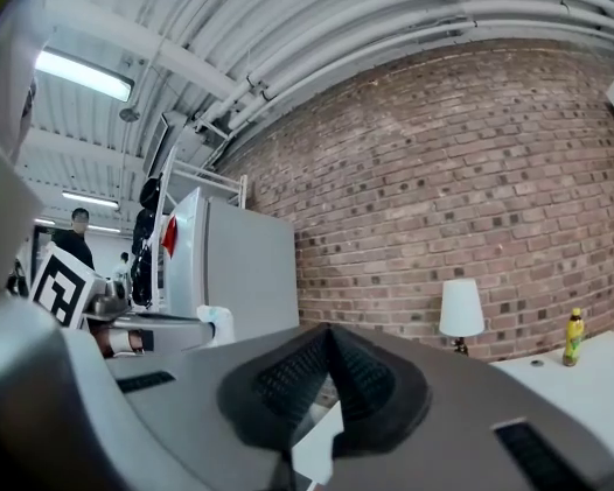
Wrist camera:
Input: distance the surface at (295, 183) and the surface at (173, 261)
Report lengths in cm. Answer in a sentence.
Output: The surface at (173, 261) lies at a distance from the surface at (295, 183) of about 82.7 centimeters.
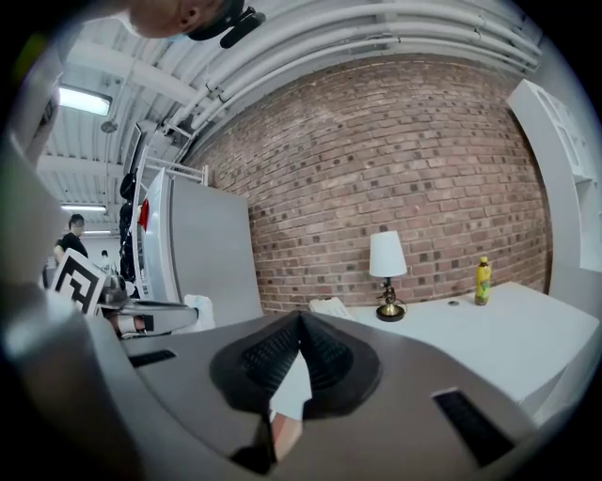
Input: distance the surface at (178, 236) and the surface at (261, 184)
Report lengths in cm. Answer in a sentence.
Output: The surface at (261, 184) lies at a distance from the surface at (178, 236) of about 64.4 centimeters.
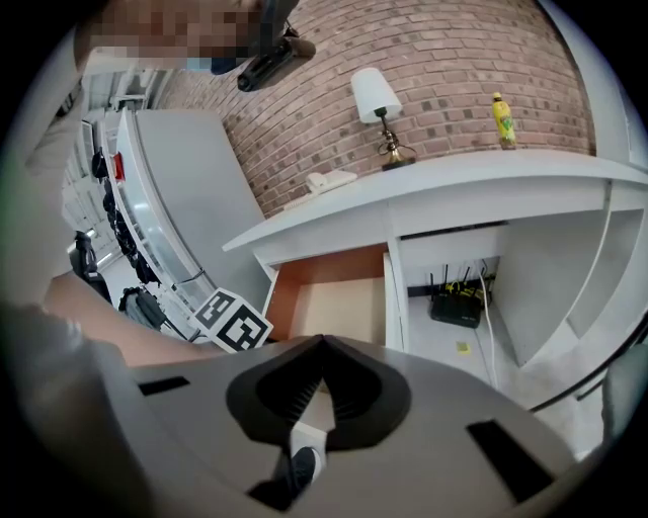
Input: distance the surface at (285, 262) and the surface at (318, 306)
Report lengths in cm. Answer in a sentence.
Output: The surface at (318, 306) lies at a distance from the surface at (285, 262) of about 14.8 centimeters.
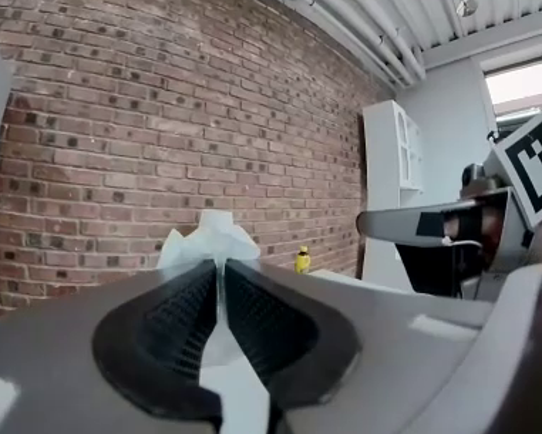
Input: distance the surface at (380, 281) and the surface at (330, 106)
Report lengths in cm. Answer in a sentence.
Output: The surface at (330, 106) lies at a distance from the surface at (380, 281) of about 136.2 centimeters.
